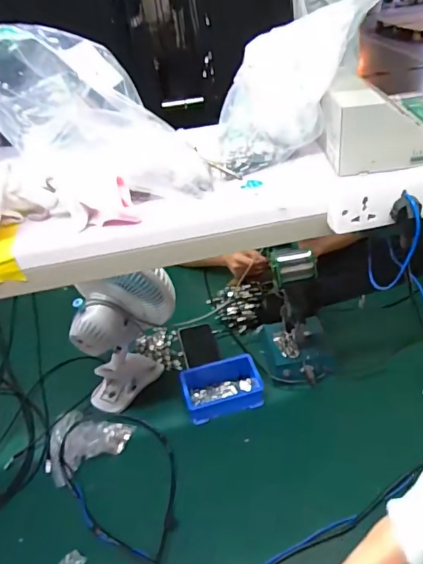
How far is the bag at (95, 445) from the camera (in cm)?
85.0
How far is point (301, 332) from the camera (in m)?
0.841
